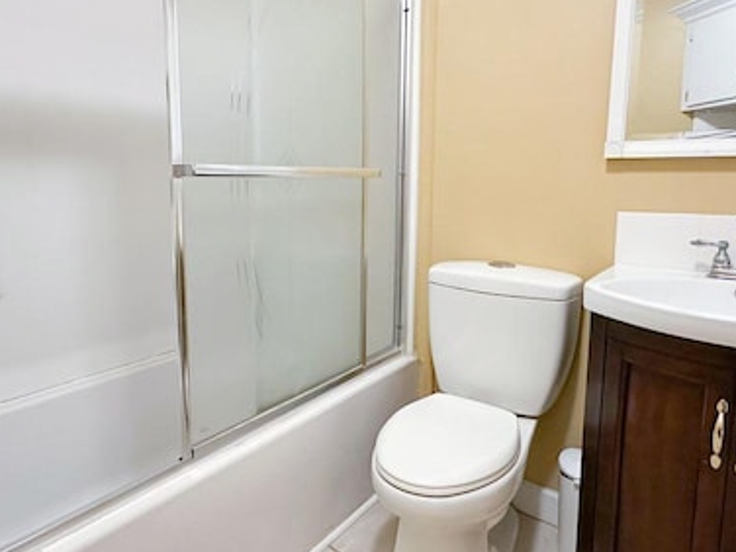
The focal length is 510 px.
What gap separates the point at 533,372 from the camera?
4.87 ft

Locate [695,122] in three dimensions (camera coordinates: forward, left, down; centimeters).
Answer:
(134, -84, -40)

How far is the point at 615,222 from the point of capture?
1.47 m

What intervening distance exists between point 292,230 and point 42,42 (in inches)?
37.4

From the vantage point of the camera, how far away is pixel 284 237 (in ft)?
4.98

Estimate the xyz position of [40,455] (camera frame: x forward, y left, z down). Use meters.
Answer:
(1.54, 1.01, 0.54)

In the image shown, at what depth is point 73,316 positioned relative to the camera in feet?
5.31

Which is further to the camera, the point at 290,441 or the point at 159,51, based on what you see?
the point at 159,51

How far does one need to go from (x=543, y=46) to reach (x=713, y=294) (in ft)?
2.69

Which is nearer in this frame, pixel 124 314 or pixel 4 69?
pixel 4 69

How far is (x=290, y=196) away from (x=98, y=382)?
91cm

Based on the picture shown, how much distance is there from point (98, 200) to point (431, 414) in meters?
1.26

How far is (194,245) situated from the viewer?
1.24 meters

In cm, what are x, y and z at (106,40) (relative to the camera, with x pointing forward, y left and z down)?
(157, 86, -78)

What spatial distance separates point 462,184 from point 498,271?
35 cm

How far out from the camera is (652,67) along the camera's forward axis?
1368mm

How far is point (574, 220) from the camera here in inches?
60.2

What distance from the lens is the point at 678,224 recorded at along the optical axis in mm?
1384

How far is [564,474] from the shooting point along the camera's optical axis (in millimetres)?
1514

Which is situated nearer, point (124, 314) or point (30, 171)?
point (30, 171)

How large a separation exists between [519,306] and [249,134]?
881 mm
